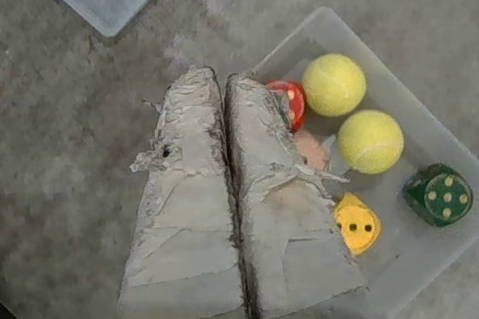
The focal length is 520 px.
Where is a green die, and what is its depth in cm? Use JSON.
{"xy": [438, 193], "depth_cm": 50.8}
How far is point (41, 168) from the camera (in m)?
0.589
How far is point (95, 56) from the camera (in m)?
0.594
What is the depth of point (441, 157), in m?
0.526
